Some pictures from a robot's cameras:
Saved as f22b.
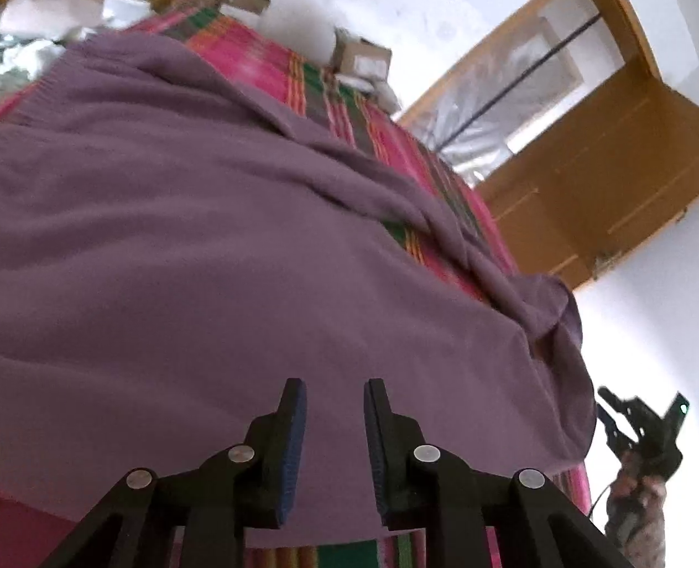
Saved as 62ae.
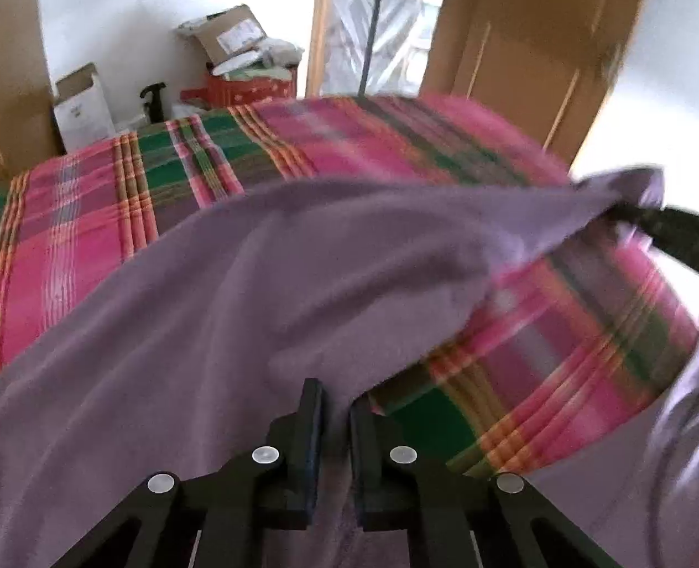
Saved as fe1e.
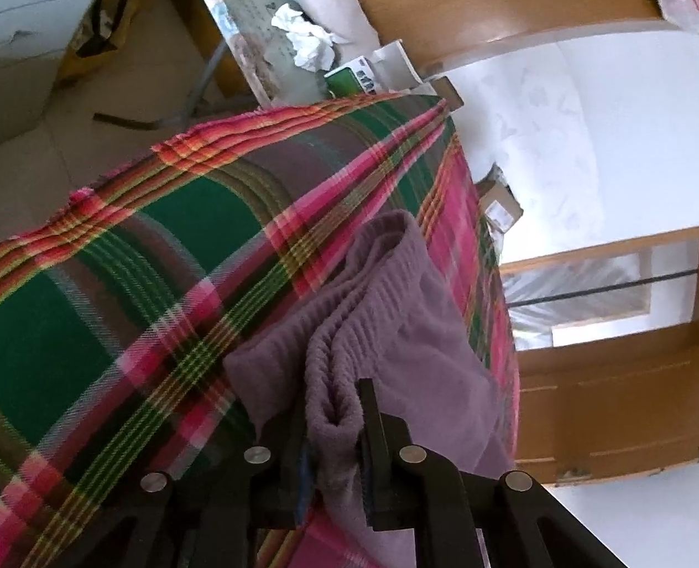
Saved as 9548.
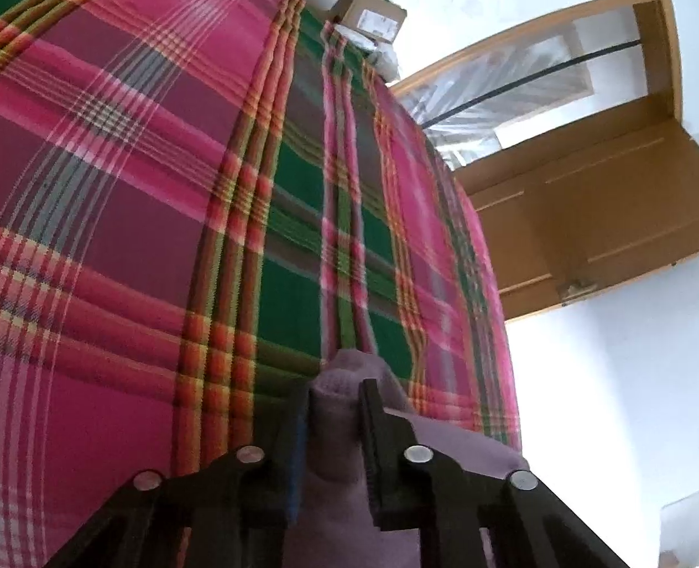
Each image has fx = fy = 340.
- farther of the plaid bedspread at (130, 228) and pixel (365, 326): pixel (365, 326)
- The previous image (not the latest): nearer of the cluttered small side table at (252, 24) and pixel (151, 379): pixel (151, 379)
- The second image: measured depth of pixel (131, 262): 16.9 cm
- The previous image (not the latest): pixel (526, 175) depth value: 132.0 cm
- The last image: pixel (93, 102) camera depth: 8.9 cm
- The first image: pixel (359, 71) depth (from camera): 113.2 cm
